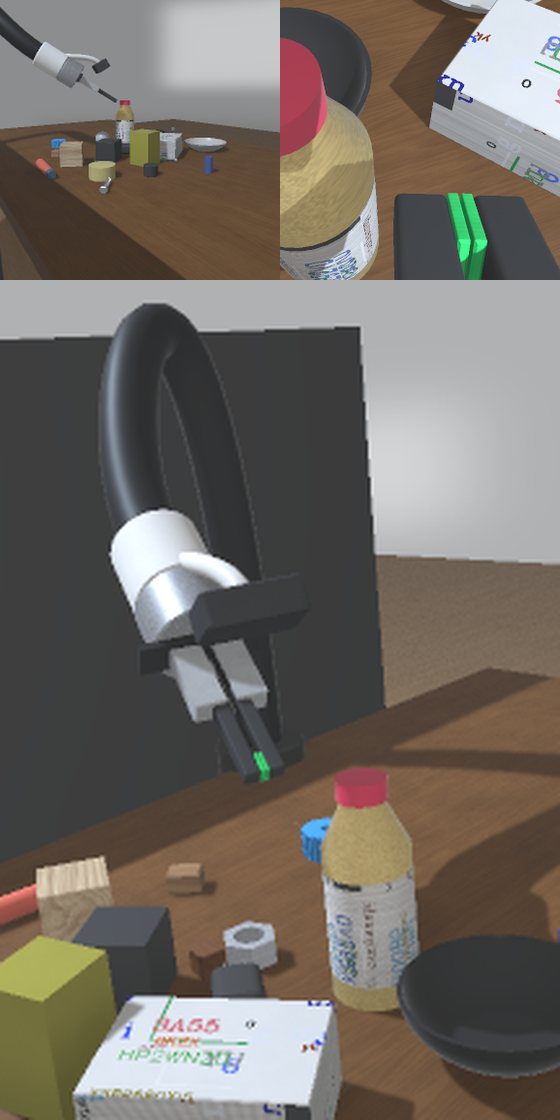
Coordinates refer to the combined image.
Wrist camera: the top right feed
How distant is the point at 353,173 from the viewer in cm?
12.5

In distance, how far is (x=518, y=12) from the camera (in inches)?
9.54

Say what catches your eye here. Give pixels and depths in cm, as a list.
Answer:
- bottle (293, 163): 10.7 cm

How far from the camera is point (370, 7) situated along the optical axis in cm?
30.7

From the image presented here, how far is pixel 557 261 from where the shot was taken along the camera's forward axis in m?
0.220

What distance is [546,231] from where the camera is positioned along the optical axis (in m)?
0.228

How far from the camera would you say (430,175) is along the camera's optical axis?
239 mm

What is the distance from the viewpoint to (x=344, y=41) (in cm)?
25.3

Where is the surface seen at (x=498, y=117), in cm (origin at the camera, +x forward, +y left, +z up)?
(21.1, -3.9, 1.1)

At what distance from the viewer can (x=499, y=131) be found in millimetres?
220
